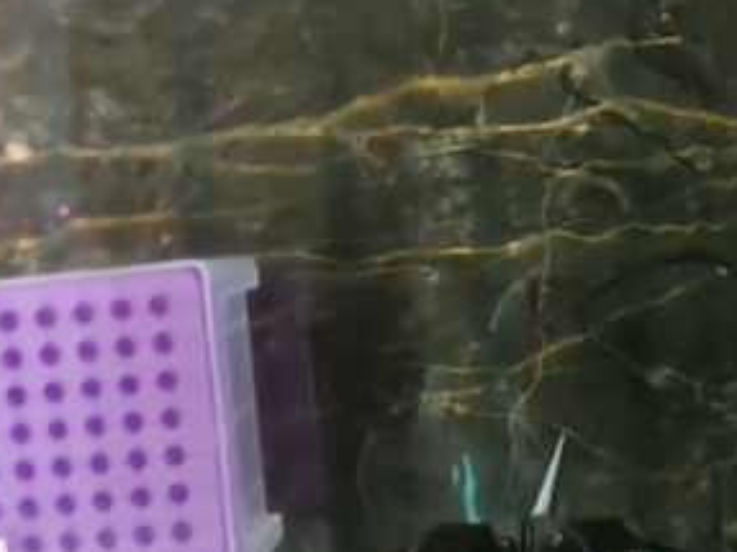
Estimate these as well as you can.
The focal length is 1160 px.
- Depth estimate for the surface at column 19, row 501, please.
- Around 29.5 centimeters.
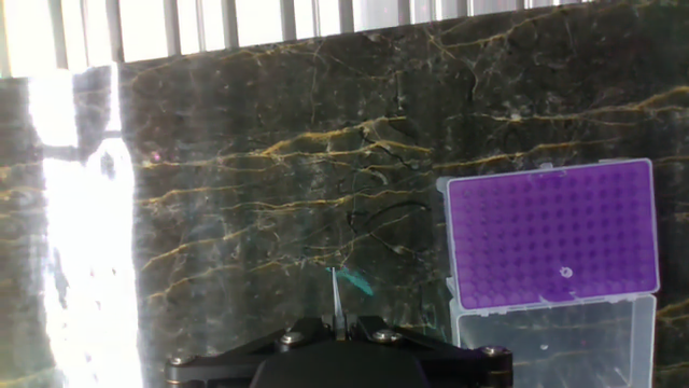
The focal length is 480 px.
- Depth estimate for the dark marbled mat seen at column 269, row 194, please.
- Around 34.2 centimeters.
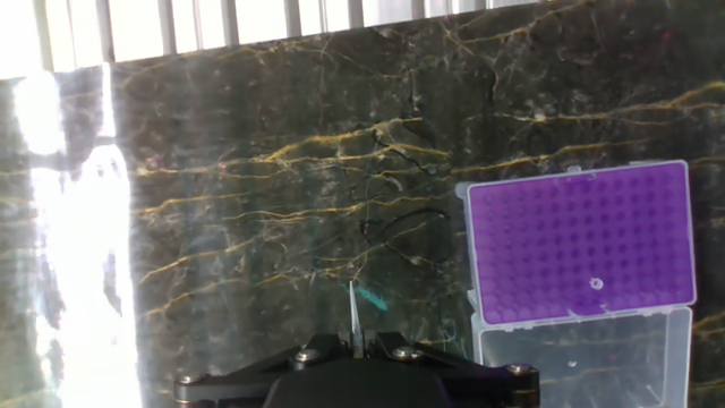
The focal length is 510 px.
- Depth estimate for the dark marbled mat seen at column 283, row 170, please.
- Around 33.0 centimeters.
